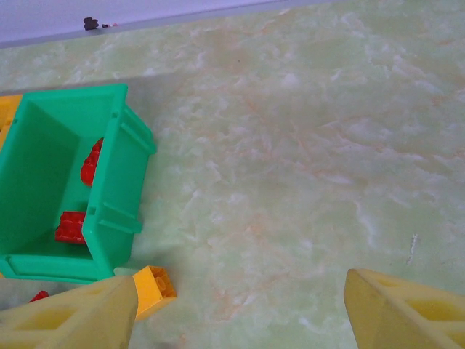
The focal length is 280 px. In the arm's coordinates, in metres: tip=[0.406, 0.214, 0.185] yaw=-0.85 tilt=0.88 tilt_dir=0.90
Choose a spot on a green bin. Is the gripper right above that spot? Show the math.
Green bin: pixel (112, 195)
Going straight down, the gripper lands at: (282, 295)
Error right in the image ≈ -0.136 m
Error up in the image ≈ 0.083 m
Image right, in the arm's axes = (cos(yaw), sin(yaw)) = (cos(-0.85), sin(-0.85)) = (0.660, -0.751)
Image up, in the arm's axes = (-sin(yaw), cos(yaw)) = (0.751, 0.660)
Move = error right * image right + error up * image up = -0.136 * (0.660, -0.751) + 0.083 * (0.751, 0.660) = (-0.027, 0.157) m
Target = tip + move = (0.406, 0.214) + (-0.027, 0.157) = (0.379, 0.371) m
Distance to move = sqrt((-0.027)^2 + 0.157^2) = 0.159 m
Lined up (within 0.02 m)? 0.159 >= 0.02, so no
